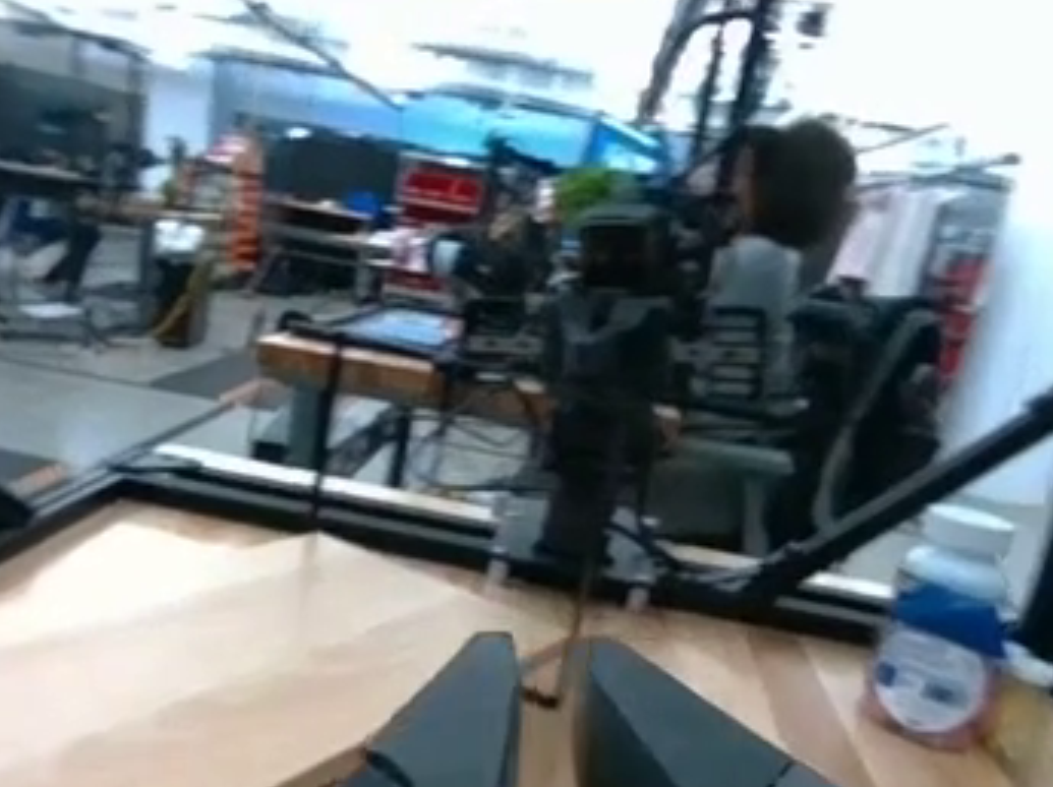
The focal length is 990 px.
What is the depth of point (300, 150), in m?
5.158
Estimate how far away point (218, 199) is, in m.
5.266
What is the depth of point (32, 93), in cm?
511.2
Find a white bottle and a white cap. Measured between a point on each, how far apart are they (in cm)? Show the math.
White bottle: pixel (941, 645), depth ≈ 59.3 cm
White cap: pixel (969, 532), depth ≈ 61.6 cm
Offset in the image plane ≈ 7.3 cm
Depth offset = 61.6 − 59.3 = 2.3 cm
Total distance = √(offset in the image plane² + depth offset²) = √(7.3² + 2.3²) = 7.7 cm
